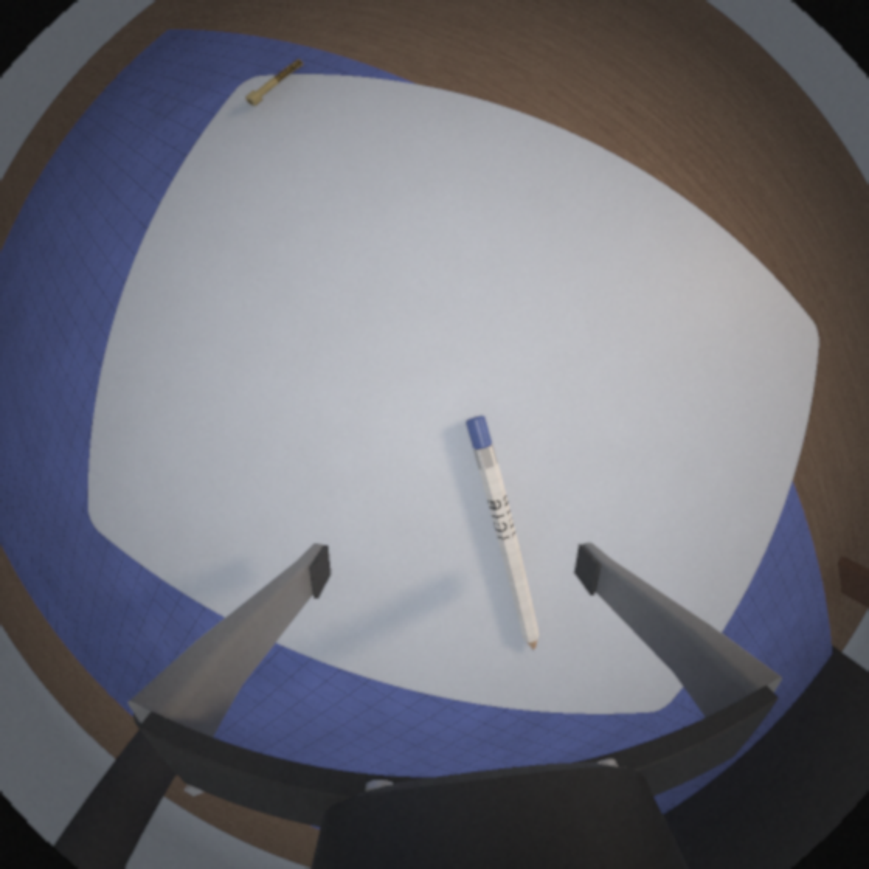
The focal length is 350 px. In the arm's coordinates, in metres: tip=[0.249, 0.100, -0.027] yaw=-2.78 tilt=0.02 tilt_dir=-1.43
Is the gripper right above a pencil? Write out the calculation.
Pencil: at (503, 526)
Where the gripper would land: (451, 531)
Gap right in the image ≈ 0.025 m
Gap up in the image ≈ 0.006 m
Image right, in the arm's axes = (cos(yaw), sin(yaw)) = (cos(-2.78), sin(-2.78)) = (-0.935, -0.354)
Image up, in the arm's axes = (-sin(yaw), cos(yaw)) = (0.354, -0.935)
Move = gap right × image right + gap up × image up = 0.025 × (-0.935, -0.354) + 0.006 × (0.354, -0.935) = (-0.021, -0.014) m
Goal = tip + move = (0.249, 0.100) + (-0.021, -0.014) = (0.228, 0.086) m
Distance to move = √((-0.021)² + (-0.014)²) = 0.025 m
Lined up (within 0.02 m)? 0.025 ≥ 0.02, so no
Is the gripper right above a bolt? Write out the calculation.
Bolt: at (272, 84)
Where the gripper would land: (451, 531)
Gap right in the image ≈ -0.124 m
Gap up in the image ≈ 0.294 m
Image right, in the arm's axes = (cos(yaw), sin(yaw)) = (cos(-2.78), sin(-2.78)) = (-0.935, -0.354)
Image up, in the arm's axes = (-sin(yaw), cos(yaw)) = (0.354, -0.935)
Move = gap right × image right + gap up × image up = -0.124 × (-0.935, -0.354) + 0.294 × (0.354, -0.935) = (0.220, -0.231) m
Goal = tip + move = (0.249, 0.100) + (0.220, -0.231) = (0.469, -0.131) m
Distance to move = √(0.220² + (-0.231)²) = 0.319 m
Lined up (within 0.02 m)? 0.319 ≥ 0.02, so no
